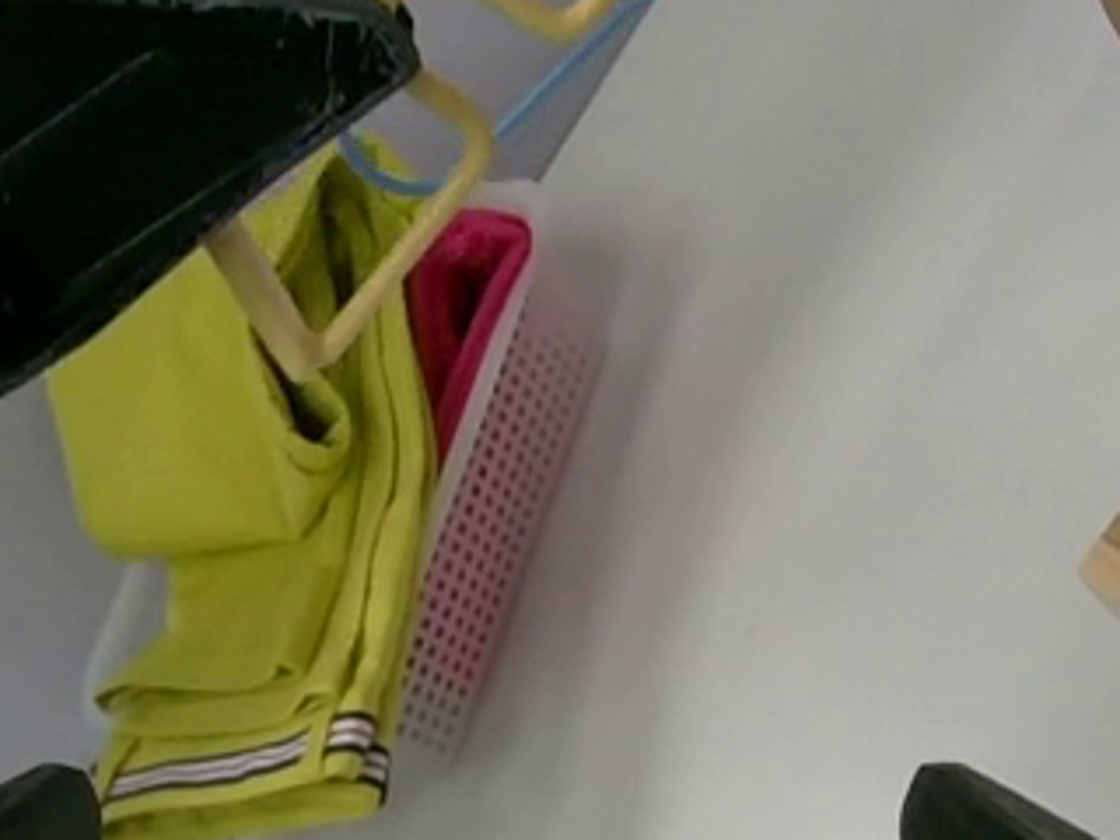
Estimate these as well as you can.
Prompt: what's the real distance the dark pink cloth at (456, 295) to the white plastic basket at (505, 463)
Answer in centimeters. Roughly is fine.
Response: 9 cm

